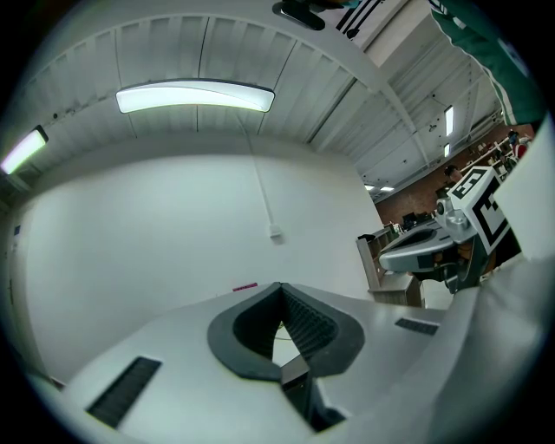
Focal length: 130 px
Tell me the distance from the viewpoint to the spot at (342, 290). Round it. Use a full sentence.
Looking through the camera, the spot at (342, 290) is about 107cm away.
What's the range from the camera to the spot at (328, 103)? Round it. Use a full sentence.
In this image, the depth of the spot at (328, 103) is roughly 116cm.
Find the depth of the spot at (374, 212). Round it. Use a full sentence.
Measured from the camera, the spot at (374, 212) is 176cm away.
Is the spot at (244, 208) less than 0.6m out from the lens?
No
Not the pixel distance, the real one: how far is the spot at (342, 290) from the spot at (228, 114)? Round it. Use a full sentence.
From the spot at (342, 290) to the spot at (228, 114) it is 206cm.
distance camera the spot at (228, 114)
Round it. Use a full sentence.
The distance from the camera to the spot at (228, 114) is 107cm.
